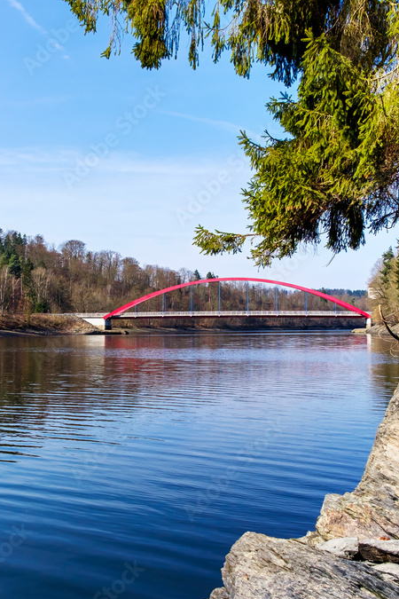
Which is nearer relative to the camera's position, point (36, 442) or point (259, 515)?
point (259, 515)

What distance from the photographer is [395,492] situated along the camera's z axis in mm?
4802

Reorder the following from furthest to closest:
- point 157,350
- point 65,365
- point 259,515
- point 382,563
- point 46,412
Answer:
point 157,350
point 65,365
point 46,412
point 259,515
point 382,563

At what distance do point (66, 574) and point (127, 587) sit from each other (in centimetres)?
66

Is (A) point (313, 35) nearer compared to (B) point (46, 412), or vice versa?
(A) point (313, 35)

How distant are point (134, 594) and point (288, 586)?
2.36 m

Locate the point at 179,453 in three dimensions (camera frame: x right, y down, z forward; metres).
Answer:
(-0.39, 2.97, 10.66)

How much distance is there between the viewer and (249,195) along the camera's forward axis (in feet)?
20.4

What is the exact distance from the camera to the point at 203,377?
82.7 feet

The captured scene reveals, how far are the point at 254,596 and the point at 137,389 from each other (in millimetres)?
18217

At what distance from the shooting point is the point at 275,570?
3.38 metres

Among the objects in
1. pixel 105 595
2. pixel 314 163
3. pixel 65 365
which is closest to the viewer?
pixel 105 595

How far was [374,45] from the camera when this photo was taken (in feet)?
18.7

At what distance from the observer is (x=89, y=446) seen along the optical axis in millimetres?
11050

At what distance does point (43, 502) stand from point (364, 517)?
14.8ft

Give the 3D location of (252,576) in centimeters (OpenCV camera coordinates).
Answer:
(31, 165, 330)

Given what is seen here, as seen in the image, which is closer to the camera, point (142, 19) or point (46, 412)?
point (142, 19)

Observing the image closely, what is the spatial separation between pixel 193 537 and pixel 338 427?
7.98m

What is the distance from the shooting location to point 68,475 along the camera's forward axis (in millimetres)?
8866

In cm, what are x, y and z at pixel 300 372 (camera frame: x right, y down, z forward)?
(494, 362, 2801)

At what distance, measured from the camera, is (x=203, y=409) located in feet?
53.2

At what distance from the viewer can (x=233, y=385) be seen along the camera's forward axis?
22392 millimetres

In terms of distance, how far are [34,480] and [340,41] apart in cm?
720
